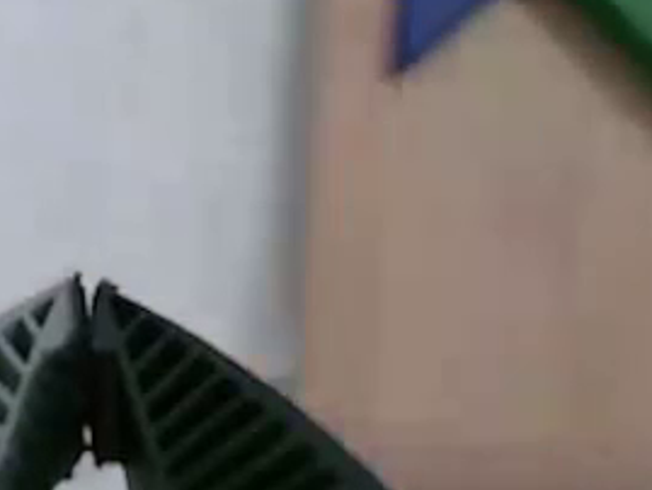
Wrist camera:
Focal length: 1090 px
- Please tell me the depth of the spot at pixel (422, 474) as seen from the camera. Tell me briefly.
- Close to 16.8 cm.
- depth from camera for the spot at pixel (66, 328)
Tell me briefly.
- Close to 11.7 cm.
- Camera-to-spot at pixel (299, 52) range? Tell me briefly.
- About 17.1 cm.
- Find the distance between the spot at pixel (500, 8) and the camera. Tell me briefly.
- That's 17.6 cm.
